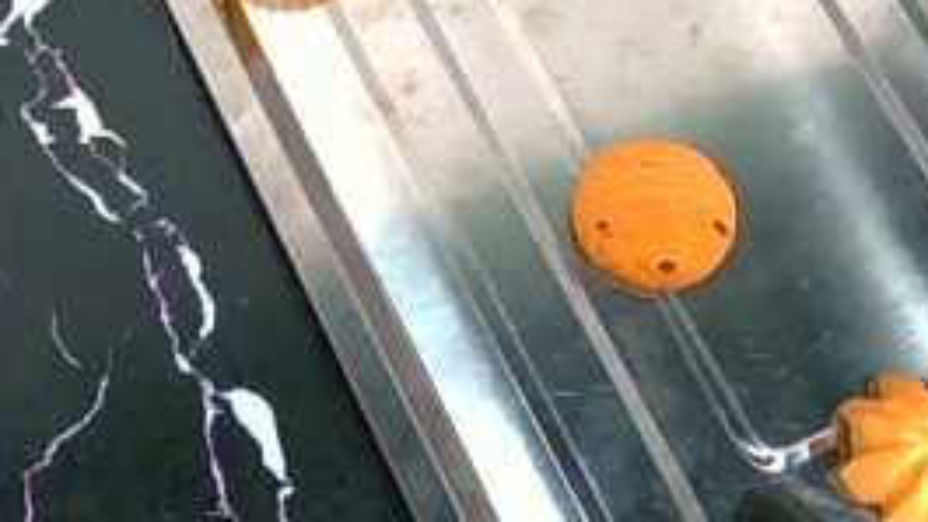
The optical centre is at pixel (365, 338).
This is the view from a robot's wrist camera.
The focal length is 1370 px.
Q: Tell me the x, y and z of the orange flower-shaped biscuit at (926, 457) as seen from the camera, in mm, with x right, y up, z forward.
A: (139, -29, 338)
Q: Output the position of the round orange cookie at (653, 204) relative to the camera: x, y, z in mm, axes x right, y up, z forward.
A: (76, 35, 362)
